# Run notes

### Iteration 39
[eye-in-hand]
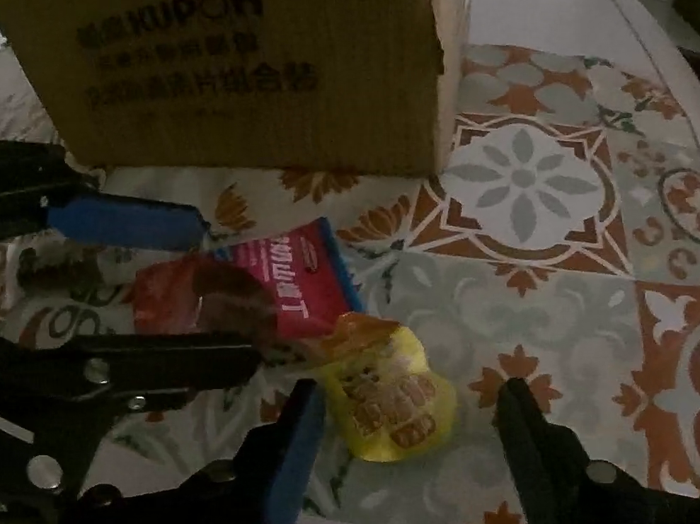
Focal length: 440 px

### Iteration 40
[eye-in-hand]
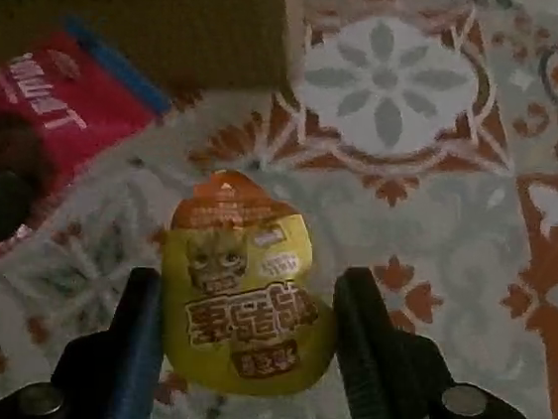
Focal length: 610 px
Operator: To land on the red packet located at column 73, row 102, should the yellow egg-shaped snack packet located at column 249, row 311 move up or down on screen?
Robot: Up
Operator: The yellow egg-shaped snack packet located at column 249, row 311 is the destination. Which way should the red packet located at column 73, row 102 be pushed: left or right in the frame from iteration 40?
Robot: Right
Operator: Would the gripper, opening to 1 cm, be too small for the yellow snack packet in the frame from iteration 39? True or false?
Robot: True
